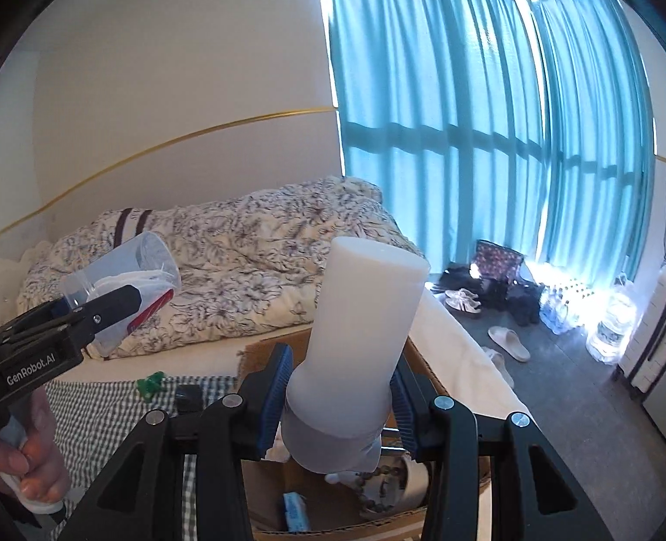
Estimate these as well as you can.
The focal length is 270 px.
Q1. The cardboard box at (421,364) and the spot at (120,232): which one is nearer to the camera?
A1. The cardboard box at (421,364).

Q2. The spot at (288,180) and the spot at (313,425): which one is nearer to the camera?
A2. The spot at (313,425).

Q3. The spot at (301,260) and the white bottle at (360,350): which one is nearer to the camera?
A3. The white bottle at (360,350).

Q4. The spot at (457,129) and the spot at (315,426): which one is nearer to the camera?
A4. The spot at (315,426).

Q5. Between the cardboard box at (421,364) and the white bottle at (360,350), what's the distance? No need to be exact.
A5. 230 mm.

